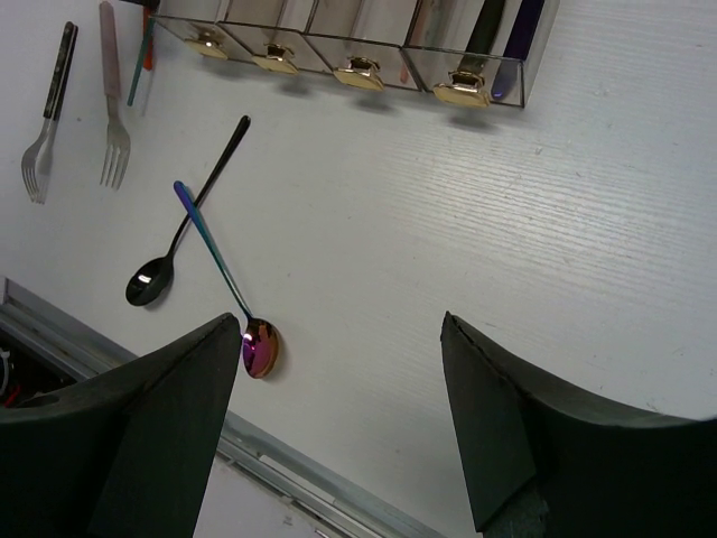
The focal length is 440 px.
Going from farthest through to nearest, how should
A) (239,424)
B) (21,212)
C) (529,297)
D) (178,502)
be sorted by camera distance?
(21,212) > (239,424) > (529,297) > (178,502)

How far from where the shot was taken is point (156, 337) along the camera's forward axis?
0.43 meters

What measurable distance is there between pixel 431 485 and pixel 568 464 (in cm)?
29.2

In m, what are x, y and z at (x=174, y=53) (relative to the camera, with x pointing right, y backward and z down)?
(-0.191, -0.450, -0.231)

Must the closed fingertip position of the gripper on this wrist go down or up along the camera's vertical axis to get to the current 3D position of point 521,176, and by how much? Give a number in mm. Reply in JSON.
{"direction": "up", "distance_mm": 88}

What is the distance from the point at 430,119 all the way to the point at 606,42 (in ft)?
0.42

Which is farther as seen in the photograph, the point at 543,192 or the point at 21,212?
the point at 21,212

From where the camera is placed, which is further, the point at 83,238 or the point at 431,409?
the point at 83,238

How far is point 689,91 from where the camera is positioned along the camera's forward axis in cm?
28.0

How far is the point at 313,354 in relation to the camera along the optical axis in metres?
0.37

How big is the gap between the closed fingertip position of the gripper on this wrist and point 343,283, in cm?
21.2

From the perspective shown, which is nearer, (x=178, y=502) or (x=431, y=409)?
(x=178, y=502)

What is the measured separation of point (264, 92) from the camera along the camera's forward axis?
40.4 cm

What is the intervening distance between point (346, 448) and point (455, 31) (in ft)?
1.11

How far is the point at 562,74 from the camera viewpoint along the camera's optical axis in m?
0.31

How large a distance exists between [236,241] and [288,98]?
0.14 meters

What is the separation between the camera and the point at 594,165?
29.8cm

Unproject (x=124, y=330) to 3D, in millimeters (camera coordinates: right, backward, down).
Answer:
(-241, -449, 56)

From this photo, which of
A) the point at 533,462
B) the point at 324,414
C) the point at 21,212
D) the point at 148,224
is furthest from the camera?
the point at 21,212

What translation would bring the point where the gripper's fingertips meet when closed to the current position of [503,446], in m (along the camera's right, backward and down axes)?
(0.035, 0.062, 0.018)

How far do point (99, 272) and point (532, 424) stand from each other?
50.4 cm

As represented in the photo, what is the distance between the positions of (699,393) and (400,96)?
29.3 centimetres

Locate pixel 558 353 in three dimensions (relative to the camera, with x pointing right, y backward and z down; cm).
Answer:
(13.6, -29.7, 5.3)

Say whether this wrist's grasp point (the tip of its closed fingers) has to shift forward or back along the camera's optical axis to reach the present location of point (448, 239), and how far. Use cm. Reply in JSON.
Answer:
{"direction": "forward", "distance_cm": 18.2}

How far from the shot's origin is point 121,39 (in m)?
0.48

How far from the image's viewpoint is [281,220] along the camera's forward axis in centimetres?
38.8

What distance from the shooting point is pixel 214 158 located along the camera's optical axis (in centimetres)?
42.1
